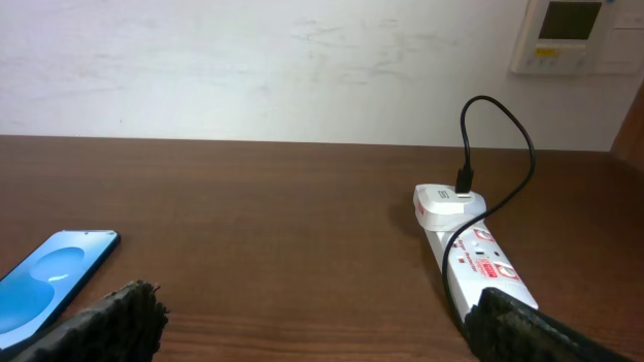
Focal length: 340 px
> Camera-to-wall control panel at pixel column 569, row 30 range?
(a) 29.0 cm
(b) 52.5 cm
b
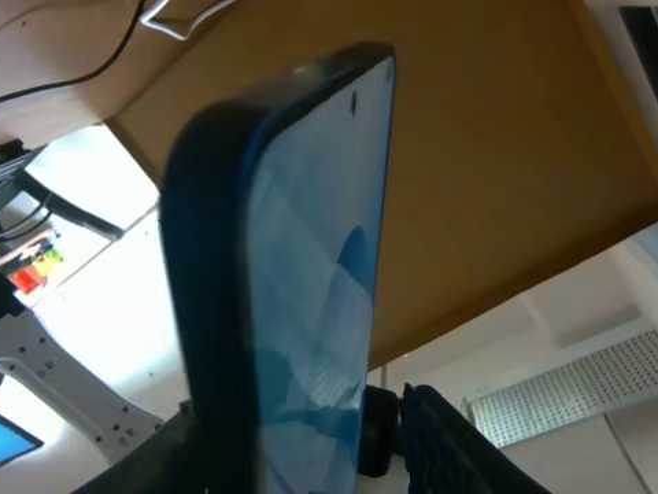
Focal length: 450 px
> Camera-to-surface at column 566, row 408 range?
(a) 225.3 cm
(b) 361.7 cm
(c) 140.3 cm
a
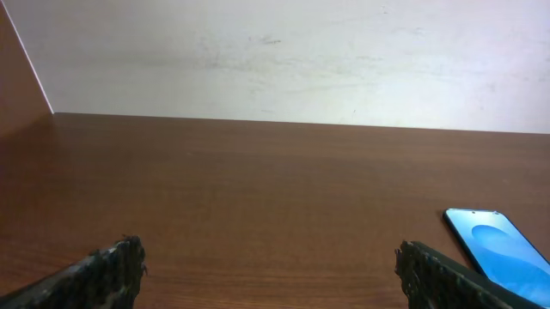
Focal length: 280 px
> Camera-to-white wall at pixel column 284, row 60 range?
(a) 56.8 cm
(b) 27.0 cm
a
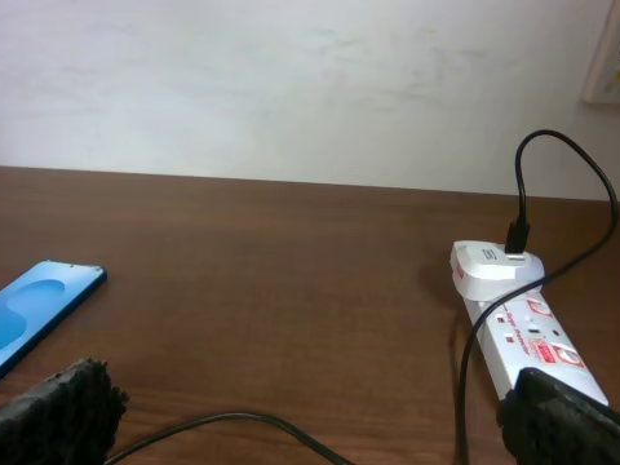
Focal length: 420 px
> Camera-to-surface at column 98, row 291 range?
(a) 38.9 cm
(b) 20.0 cm
a
